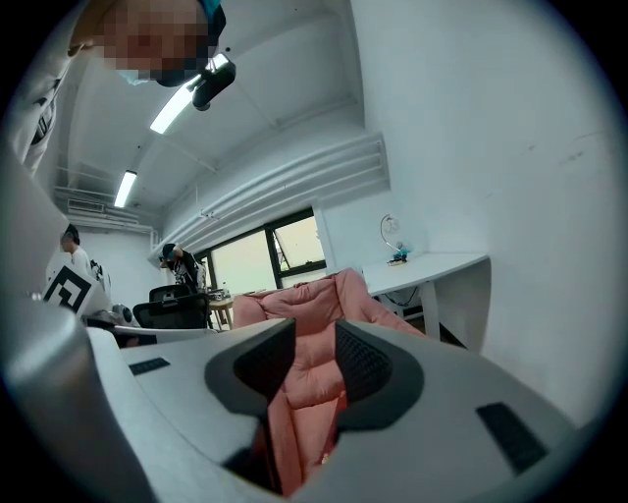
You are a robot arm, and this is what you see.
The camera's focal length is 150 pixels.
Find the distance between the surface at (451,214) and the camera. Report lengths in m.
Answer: 0.68
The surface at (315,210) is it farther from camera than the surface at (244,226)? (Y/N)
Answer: N
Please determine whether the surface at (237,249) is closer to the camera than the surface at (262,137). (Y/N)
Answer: N
